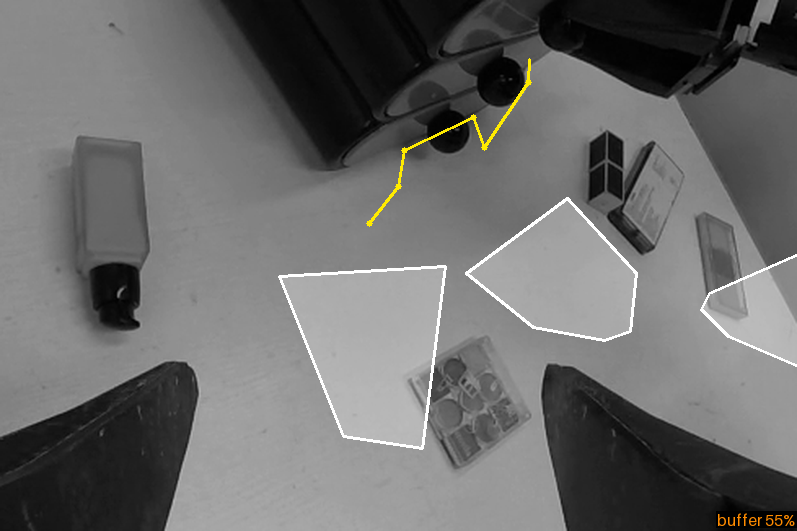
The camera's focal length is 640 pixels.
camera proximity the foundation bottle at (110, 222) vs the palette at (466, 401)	The foundation bottle.
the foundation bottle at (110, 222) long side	100 millimeters.
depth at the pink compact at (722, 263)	640 millimeters.
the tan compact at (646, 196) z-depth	601 millimeters.
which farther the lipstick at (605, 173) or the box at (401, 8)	The lipstick.
